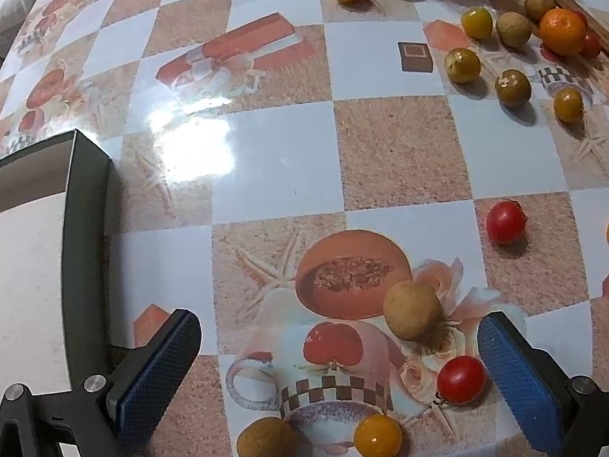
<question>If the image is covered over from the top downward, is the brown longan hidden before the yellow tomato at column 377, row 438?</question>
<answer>Yes.</answer>
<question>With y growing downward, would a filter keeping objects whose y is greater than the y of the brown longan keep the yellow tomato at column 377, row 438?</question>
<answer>Yes.</answer>
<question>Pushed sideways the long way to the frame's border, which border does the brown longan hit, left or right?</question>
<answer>Left.</answer>
